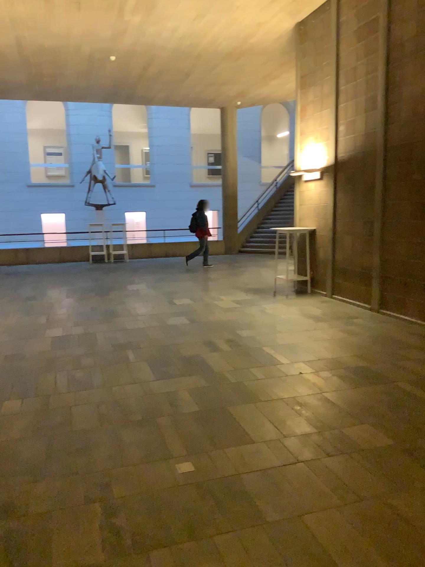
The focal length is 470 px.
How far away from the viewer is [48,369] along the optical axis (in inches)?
177

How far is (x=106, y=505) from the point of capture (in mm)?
2469

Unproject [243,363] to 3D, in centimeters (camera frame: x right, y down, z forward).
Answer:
(32, 85, 466)

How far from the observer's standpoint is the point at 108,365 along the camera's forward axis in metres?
4.62

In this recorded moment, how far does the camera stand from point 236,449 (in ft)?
9.85

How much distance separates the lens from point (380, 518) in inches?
91.0

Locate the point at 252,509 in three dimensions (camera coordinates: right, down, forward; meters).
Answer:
(0.21, 1.19, 2.40)

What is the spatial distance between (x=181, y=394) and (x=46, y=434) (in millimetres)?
1116

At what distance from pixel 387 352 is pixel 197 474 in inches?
112

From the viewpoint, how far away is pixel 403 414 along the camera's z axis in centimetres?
342

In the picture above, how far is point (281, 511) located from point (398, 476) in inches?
29.9

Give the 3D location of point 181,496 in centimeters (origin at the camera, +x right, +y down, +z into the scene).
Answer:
(-16, 118, 252)

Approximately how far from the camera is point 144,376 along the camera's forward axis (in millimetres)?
4332

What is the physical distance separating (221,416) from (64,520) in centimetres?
140

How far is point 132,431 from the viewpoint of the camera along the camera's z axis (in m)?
3.26

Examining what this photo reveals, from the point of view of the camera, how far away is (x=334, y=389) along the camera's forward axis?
3924 millimetres
